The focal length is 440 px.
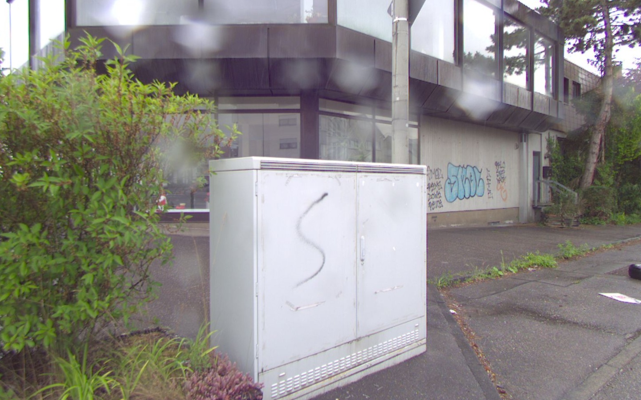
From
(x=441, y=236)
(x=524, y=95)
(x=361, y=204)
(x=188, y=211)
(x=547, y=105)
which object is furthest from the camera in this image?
(x=547, y=105)

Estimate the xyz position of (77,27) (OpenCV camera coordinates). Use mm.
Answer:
(-1094, -749, 1910)

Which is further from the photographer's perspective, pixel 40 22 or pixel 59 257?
pixel 59 257

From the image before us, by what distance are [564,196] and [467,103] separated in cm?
647

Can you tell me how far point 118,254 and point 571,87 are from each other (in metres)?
21.6

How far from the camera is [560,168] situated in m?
20.2

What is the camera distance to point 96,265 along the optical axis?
6324 mm

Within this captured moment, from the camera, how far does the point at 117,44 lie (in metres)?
1.68

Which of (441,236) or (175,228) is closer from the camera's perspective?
(175,228)

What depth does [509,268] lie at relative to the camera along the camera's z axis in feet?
26.5

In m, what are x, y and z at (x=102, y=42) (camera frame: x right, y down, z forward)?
(-1.03, -0.72, 2.01)

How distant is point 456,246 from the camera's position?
9890 mm

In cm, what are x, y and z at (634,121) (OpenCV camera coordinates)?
(1366, -333, 2016)

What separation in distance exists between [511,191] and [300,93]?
11102 mm

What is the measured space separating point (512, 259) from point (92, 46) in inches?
335

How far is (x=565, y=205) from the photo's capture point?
55.8 ft

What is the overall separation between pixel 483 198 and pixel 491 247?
6.70 metres

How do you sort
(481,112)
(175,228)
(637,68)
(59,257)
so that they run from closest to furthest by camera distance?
(175,228) → (59,257) → (481,112) → (637,68)

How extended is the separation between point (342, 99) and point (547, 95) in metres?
9.31

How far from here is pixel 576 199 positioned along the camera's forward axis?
670 inches

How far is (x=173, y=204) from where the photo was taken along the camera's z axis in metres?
2.80

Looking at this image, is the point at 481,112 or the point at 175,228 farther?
the point at 481,112

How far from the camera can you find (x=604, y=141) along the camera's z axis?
19.2 m
